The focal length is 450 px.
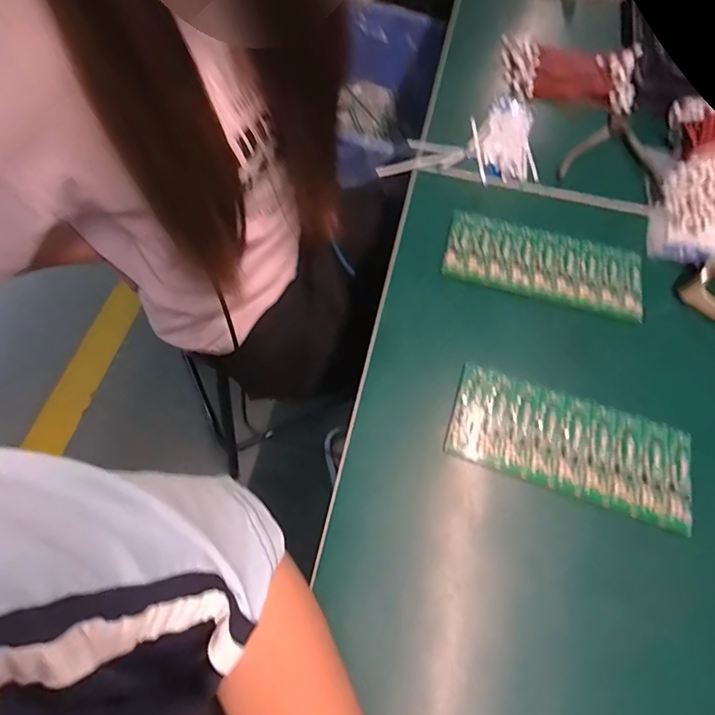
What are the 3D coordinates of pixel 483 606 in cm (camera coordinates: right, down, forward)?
(16.5, 32.6, 58.8)

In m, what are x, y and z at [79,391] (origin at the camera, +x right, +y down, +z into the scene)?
(-0.684, 0.084, 1.104)

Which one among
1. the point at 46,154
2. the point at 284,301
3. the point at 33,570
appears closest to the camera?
the point at 33,570

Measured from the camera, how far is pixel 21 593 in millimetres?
147

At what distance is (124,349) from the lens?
112.1 centimetres

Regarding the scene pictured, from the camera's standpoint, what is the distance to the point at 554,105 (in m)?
0.57

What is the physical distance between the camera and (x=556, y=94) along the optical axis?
0.57 m

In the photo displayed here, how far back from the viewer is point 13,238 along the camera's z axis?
369mm

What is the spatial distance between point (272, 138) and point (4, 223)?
0.25m

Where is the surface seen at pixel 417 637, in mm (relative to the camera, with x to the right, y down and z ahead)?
(85, 394, 633)

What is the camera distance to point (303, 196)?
52.8 centimetres

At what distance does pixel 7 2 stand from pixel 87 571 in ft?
1.07

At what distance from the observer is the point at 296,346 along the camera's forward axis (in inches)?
24.24

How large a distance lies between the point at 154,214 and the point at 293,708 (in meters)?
0.42

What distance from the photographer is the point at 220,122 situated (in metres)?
0.39

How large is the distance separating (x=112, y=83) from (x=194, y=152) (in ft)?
0.30

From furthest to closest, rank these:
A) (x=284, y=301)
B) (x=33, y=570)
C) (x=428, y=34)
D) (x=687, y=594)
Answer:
(x=428, y=34) → (x=284, y=301) → (x=687, y=594) → (x=33, y=570)

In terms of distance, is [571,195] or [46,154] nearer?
[46,154]

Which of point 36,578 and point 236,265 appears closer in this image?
point 36,578

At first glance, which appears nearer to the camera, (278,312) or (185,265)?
(185,265)

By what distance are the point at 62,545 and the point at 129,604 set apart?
4.8cm

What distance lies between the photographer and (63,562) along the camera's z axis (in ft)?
0.54

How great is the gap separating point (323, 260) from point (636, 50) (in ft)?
1.59
